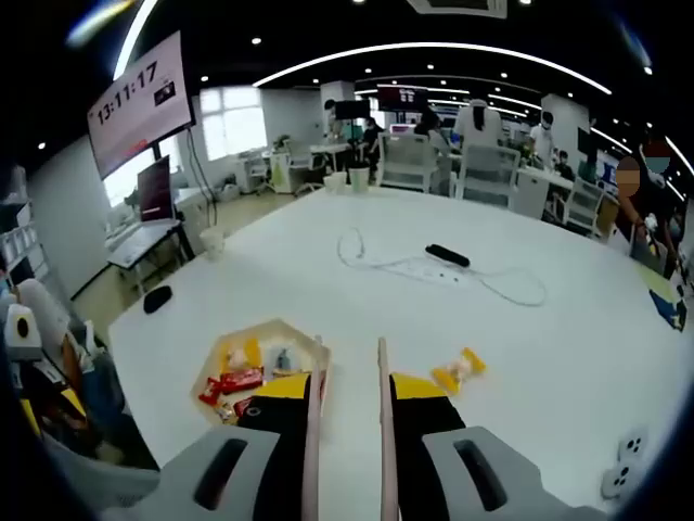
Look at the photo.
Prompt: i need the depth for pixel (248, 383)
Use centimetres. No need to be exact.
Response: 27 centimetres

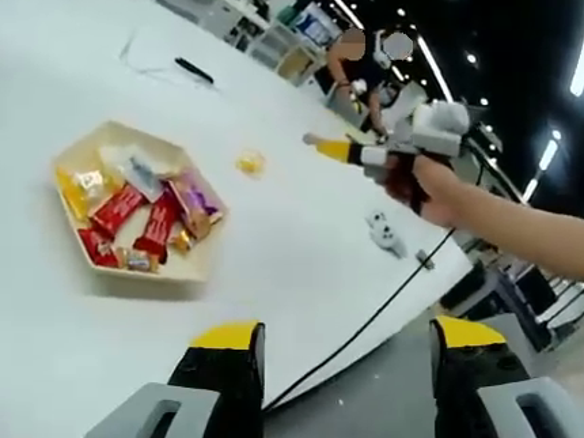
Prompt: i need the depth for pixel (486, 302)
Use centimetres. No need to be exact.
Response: 246 centimetres

